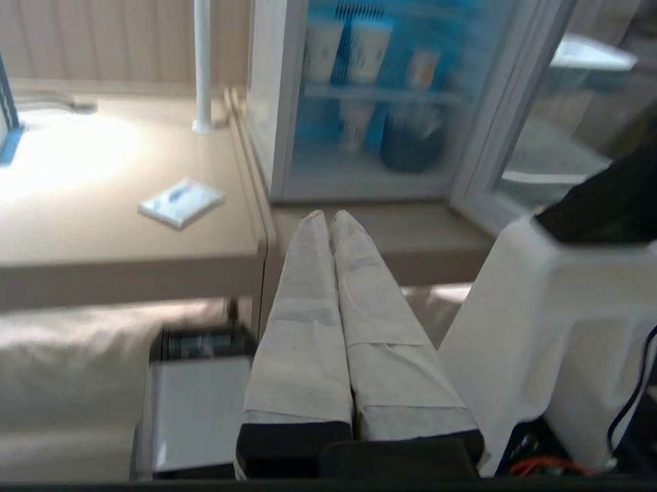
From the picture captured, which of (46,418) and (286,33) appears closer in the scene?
(286,33)

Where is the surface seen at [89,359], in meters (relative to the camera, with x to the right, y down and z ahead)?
(-0.494, 0.236, 0.879)

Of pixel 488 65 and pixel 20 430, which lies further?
pixel 20 430

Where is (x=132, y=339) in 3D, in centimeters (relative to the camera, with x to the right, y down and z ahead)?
(-41.1, 19.7, 89.8)

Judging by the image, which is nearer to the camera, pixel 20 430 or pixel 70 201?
pixel 70 201

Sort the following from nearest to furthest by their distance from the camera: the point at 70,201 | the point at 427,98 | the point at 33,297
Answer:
the point at 33,297 → the point at 70,201 → the point at 427,98

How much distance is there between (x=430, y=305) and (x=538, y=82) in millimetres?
541

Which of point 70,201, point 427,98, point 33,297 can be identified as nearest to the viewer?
point 33,297

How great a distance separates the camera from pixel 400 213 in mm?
857

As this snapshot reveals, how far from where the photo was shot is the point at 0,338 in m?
0.849

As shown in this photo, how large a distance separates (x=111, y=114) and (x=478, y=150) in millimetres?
821

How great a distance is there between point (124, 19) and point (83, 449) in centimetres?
99.3

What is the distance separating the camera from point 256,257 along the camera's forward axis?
69.5 cm

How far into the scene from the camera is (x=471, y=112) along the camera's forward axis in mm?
797

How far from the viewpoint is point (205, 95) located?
1.001 m

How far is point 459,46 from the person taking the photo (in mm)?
813

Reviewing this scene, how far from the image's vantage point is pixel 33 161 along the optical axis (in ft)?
2.666

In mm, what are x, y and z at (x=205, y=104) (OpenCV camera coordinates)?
(-285, -326, 1011)

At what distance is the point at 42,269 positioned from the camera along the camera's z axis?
0.603m

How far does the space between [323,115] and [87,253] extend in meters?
0.533

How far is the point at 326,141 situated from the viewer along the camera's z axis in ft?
3.046

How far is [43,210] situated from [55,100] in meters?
0.480

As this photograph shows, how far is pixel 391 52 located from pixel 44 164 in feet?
2.234
